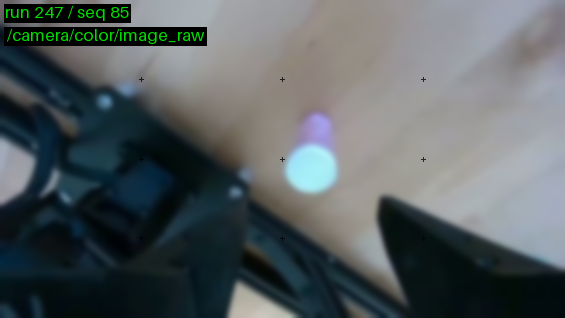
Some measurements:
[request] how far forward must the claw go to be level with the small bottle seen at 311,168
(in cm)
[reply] 4.8 centimeters
